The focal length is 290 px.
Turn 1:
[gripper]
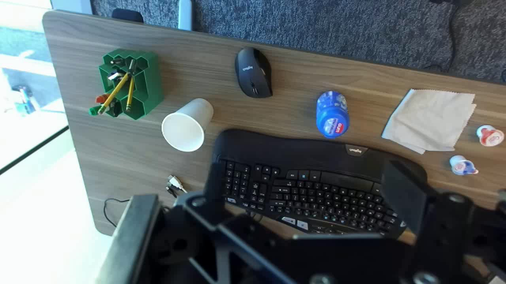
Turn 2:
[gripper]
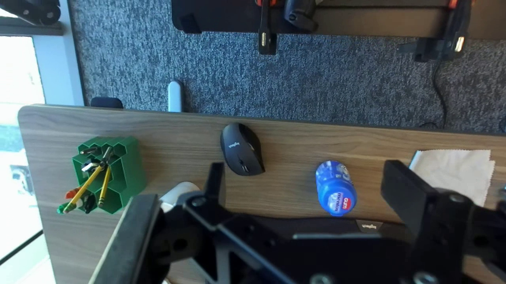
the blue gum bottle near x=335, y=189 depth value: 422 millimetres.
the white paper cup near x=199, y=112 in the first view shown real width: 112 millimetres.
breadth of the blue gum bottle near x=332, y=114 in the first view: 55 millimetres.
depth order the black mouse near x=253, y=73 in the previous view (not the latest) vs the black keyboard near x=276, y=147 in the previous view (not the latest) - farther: The black keyboard.
